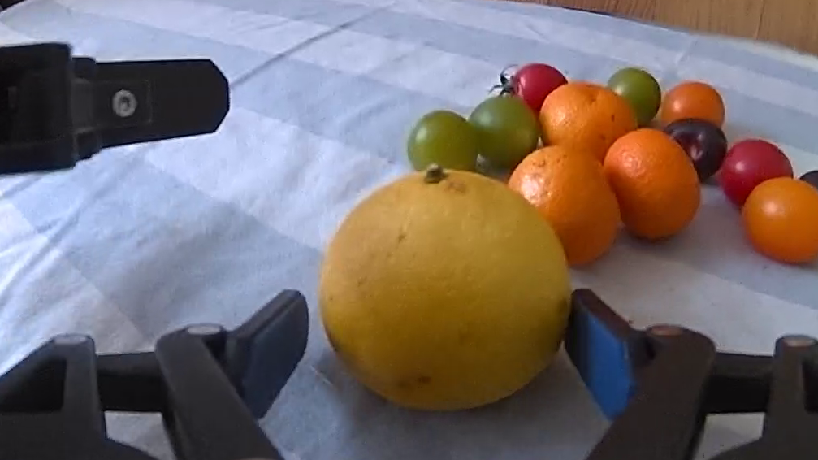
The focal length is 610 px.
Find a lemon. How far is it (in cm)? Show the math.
Location: (444, 276)
Endpoints: (326, 330), (562, 251)
Size in the image = sqrt((562 - 326)**2 + (330 - 251)**2) = 249 px
Actual size ~ 5.4 cm
Depth = focal length * actual size / size in the image = 610 * 5.4 / 249 = 13.2 cm
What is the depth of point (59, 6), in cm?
49.3
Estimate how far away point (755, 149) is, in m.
0.22
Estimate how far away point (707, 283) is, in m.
0.19
